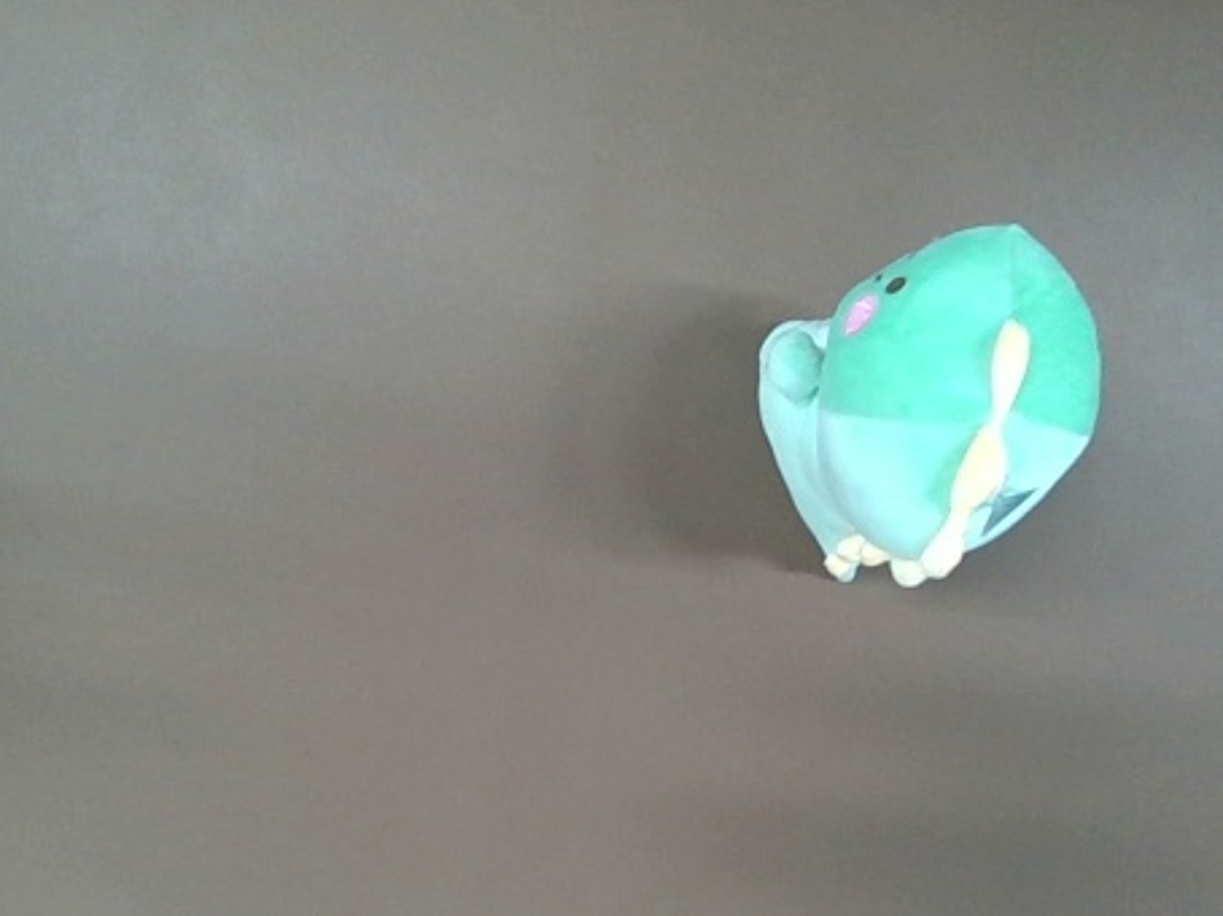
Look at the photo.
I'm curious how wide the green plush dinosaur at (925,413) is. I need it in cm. Around 10.7 cm, I'd say.
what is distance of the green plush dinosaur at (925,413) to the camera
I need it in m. Roughly 0.377 m from the viewpoint.
